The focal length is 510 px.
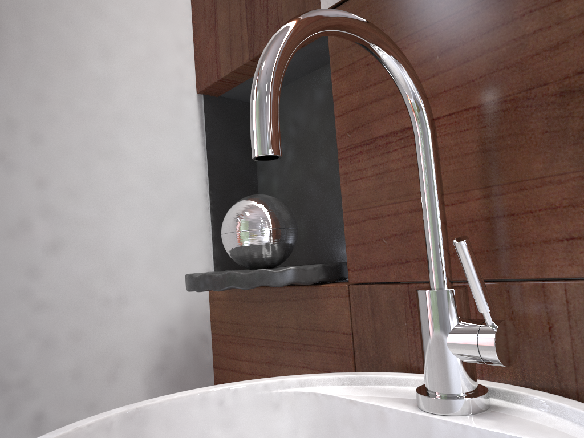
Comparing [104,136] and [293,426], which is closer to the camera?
[293,426]

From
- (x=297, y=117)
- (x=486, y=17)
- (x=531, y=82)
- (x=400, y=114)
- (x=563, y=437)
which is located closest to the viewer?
(x=563, y=437)

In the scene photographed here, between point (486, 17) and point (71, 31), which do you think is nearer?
point (486, 17)

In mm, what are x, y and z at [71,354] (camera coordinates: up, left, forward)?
(-179, 293, 670)

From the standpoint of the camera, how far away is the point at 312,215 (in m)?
0.79

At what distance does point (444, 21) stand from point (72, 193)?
20.4 inches

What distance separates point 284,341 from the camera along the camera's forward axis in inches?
25.9

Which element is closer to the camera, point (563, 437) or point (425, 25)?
point (563, 437)

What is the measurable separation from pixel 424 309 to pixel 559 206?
131 mm

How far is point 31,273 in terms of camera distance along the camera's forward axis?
0.65m

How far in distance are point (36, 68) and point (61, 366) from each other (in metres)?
0.40

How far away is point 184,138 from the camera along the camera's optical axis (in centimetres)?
81

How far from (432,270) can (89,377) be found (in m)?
0.50

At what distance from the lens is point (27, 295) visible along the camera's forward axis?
2.12 ft

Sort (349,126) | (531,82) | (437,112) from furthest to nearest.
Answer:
(349,126), (437,112), (531,82)

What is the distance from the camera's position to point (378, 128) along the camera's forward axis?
534 millimetres

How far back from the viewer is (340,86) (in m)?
0.58

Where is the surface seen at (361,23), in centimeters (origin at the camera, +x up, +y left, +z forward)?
(15, -5, 38)

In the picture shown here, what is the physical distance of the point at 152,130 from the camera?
78 cm

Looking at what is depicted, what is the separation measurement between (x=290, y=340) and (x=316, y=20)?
0.42m

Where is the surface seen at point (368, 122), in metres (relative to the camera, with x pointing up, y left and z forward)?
(0.10, -0.08, 0.55)

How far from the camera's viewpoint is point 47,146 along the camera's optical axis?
68 centimetres

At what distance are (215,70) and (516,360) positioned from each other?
0.59 m
